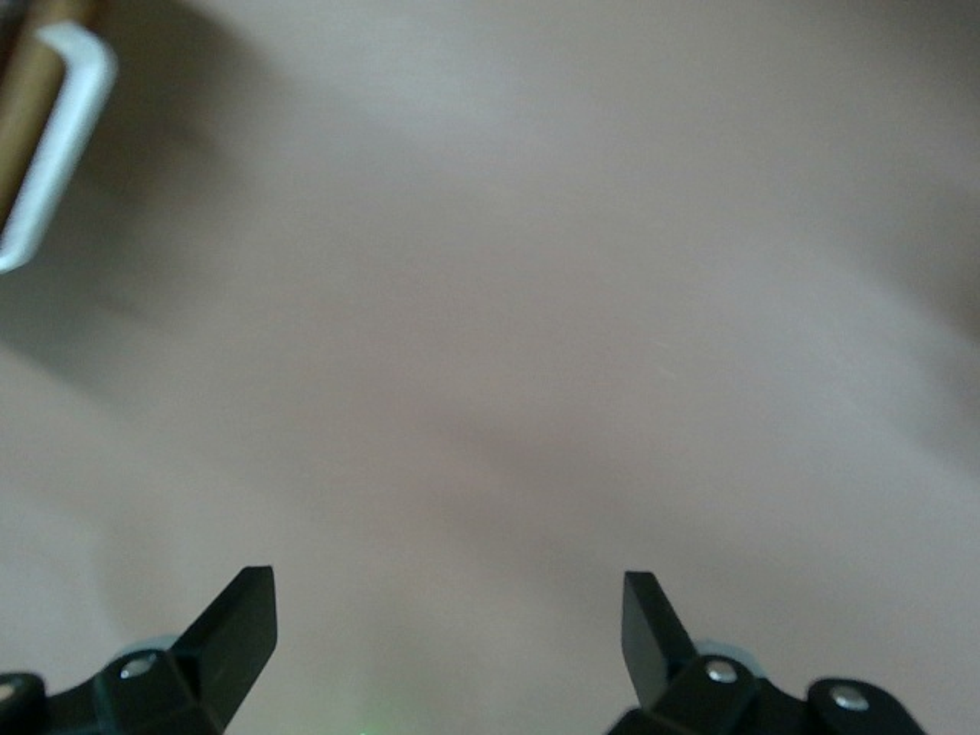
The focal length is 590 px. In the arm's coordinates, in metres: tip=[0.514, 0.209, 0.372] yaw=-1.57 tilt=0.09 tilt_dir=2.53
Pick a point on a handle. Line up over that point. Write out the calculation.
Handle: pixel (62, 138)
Going straight down, the gripper lands at: (499, 356)
Error right in the image ≈ -0.273 m
Error up in the image ≈ 0.166 m
Image right, in the arm's axes = (cos(yaw), sin(yaw)) = (cos(-1.57), sin(-1.57)) = (0.001, -1.000)
Image up, in the arm's axes = (-sin(yaw), cos(yaw)) = (1.000, 0.001)
Move = error right * image right + error up * image up = -0.273 * (0.001, -1.000) + 0.166 * (1.000, 0.001) = (0.166, 0.273) m
Target = tip + move = (0.514, 0.209) + (0.166, 0.273) = (0.680, 0.482) m
Length of the move = sqrt(0.166^2 + 0.273^2) = 0.320 m
Lined up before the move (within 0.02 m)? 0.320 >= 0.02, so no
